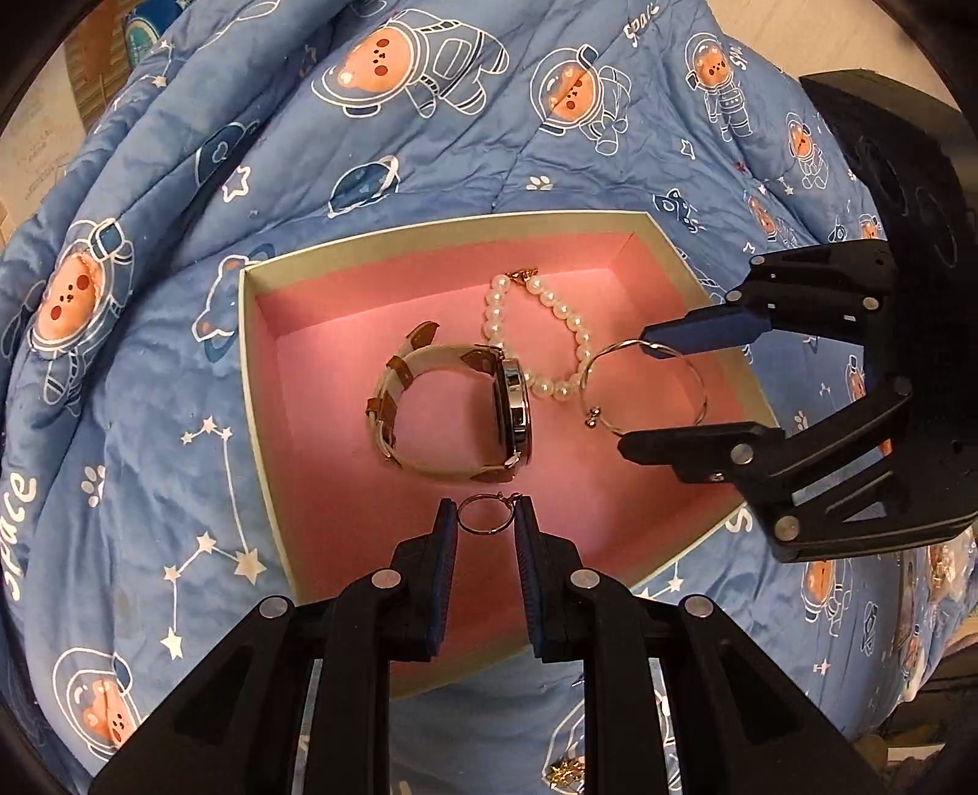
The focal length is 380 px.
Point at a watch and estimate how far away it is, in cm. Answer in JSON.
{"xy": [419, 357], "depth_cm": 15.2}
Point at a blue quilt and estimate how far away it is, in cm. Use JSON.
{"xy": [269, 128], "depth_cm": 13.7}
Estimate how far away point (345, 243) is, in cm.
12.4
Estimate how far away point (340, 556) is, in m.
0.129
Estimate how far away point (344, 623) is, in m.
0.063
